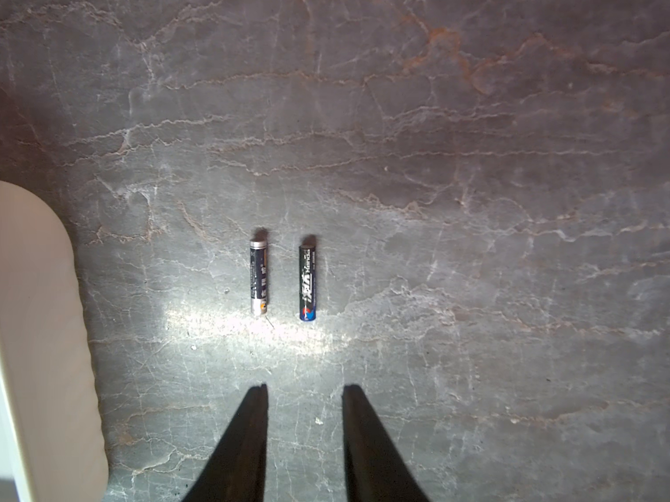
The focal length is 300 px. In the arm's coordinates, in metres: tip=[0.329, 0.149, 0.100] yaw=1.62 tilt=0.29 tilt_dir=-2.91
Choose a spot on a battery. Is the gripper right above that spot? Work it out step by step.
Battery: at (257, 245)
Going straight down, the gripper lands at: (309, 301)
Offset right in the image ≈ -0.029 m
Offset up in the image ≈ 0.031 m
Image right, in the arm's axes = (cos(yaw), sin(yaw)) = (cos(1.62), sin(1.62)) = (-0.049, 0.999)
Image up, in the arm's axes = (-sin(yaw), cos(yaw)) = (-0.999, -0.049)
Move = offset right × image right + offset up × image up = -0.029 × (-0.049, 0.999) + 0.031 × (-0.999, -0.049) = (-0.030, -0.030) m
Target = tip + move = (0.329, 0.149) + (-0.030, -0.030) = (0.299, 0.119) m
Length of the move = √((-0.030)² + (-0.030)²) = 0.042 m
Lined up (within 0.02 m)? 0.042 ≥ 0.02, so no
